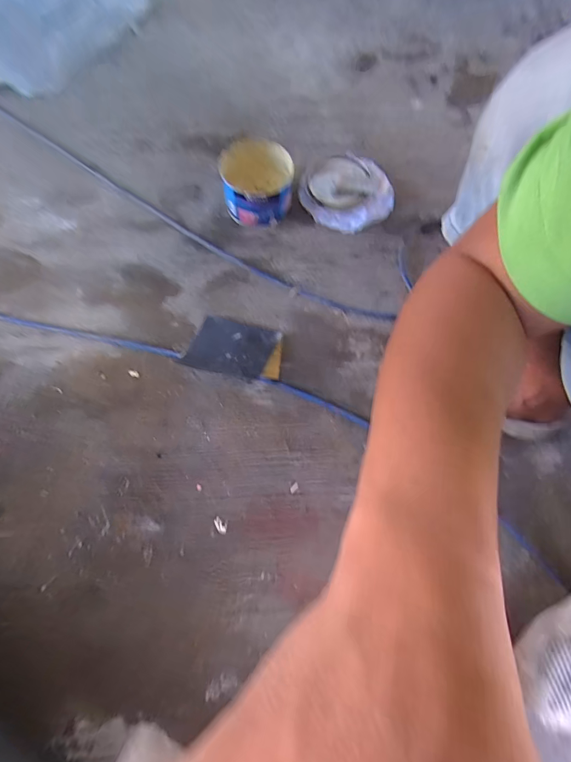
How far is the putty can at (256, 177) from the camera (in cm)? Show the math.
Endpoints: (255, 139), (255, 226)
Actual size ≈ 16.6 cm
Size in the image = 226 - 139 = 87 px
Focal length ≈ 370 px
Depth = focal length × actual size / size in the image = 370 × 16.6 / 87 = 70.6 cm
